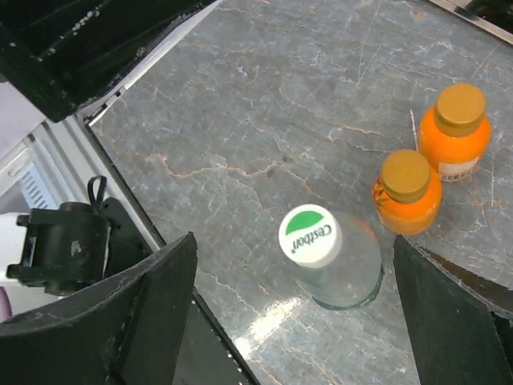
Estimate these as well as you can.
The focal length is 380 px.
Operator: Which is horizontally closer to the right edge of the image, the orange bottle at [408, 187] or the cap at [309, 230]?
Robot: the orange bottle
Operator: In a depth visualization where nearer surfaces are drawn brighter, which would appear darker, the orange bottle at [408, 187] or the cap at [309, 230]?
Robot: the orange bottle
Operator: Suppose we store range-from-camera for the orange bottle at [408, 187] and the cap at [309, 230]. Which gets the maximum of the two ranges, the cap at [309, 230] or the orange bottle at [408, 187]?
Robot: the orange bottle
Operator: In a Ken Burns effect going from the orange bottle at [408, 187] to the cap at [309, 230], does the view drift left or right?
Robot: left
